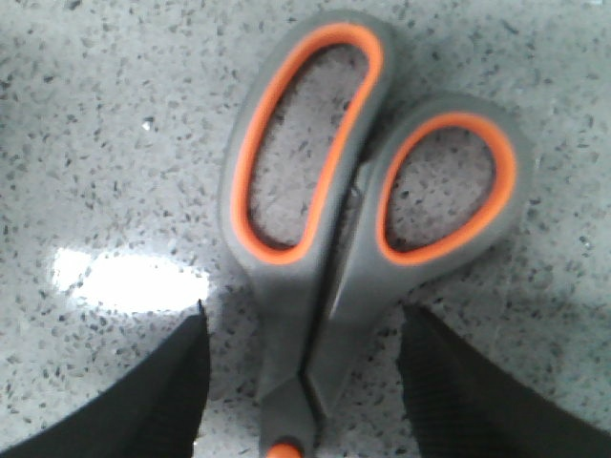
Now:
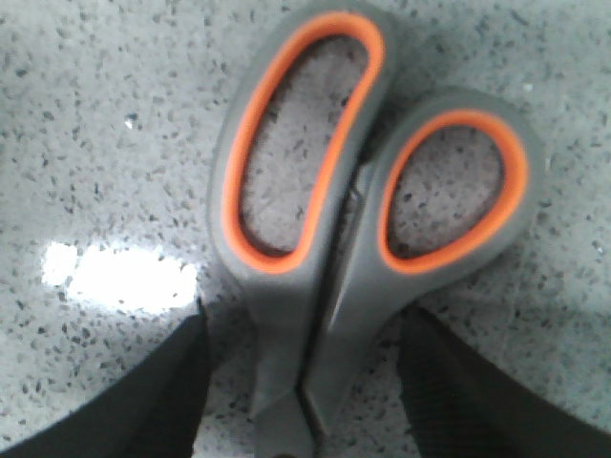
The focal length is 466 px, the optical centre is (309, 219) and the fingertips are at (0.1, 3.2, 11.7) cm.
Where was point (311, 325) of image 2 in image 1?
[313, 314]
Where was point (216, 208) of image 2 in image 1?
[226, 204]
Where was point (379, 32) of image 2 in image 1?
[378, 41]
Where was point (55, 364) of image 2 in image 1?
[74, 350]
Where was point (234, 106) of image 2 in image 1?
[243, 109]
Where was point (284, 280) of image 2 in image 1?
[288, 270]
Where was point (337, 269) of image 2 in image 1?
[338, 262]
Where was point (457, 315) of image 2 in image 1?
[452, 306]
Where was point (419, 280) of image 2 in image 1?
[415, 272]
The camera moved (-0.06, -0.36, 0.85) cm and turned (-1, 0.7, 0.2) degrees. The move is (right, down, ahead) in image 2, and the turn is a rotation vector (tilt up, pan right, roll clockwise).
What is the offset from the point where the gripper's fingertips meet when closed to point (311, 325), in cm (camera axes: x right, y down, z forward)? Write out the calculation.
Match in image 1: (313, 314)
Lens distortion: small
Without the rotation = (313, 314) rotated by (1, -0.7, -0.2) degrees = (308, 306)
Disparity in y = 306 - 325 = -19 px
Pixels from centre = 306 - 219 = 87 px
Depth = (focal length * move down - pixels from centre * move ahead) / disparity = (466 * (-0.36) - 87 * 0.85) / (-19) = (-167.76 - 73.95) / (-19) = -241.71 / (-19) = 12.7 cm
Right of the camera = (x - centre x) * depth / focal length = (311 - 309) * 12.7 / 466 = 0.1 cm
Down from the camera = (y - centre y) * depth / focal length = (325 - 219) * 12.7 / 466 = 2.9 cm
From the fingertips = (right, down, depth) - fingertips = (0.1, 2.9, 12.7) - (0.1, 3.2, 11.7) = (0.0, -0.3, 1.0) cm
Is that point where the fingertips would close? maybe
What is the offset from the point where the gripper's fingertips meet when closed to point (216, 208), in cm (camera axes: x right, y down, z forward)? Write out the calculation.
Match in image 1: (226, 204)
Lens distortion: small
Without the rotation = (226, 204) rotated by (1, -0.7, -0.2) degrees = (220, 196)
Disparity in y = 196 - 208 = -12 px
Pixels from centre = 196 - 219 = -23 px
Depth = (focal length * move down - pixels from centre * move ahead) / disparity = (466 * (-0.36) - (-23) * 0.85) / (-12) = (-167.76 - (-19.55)) / (-12) = -148.21 / (-12) = 12.4 cm
Right of the camera = (x - centre x) * depth / focal length = (216 - 309) * 12.4 / 466 = -2.5 cm
Down from the camera = (y - centre y) * depth / focal length = (208 - 219) * 12.4 / 466 = -0.3 cm
From the fingertips = (right, down, depth) - fingertips = (-2.5, -0.3, 12.4) - (0.1, 3.2, 11.7) = (-2.6, -3.5, 0.7) cm
Is that point where the fingertips would close? no
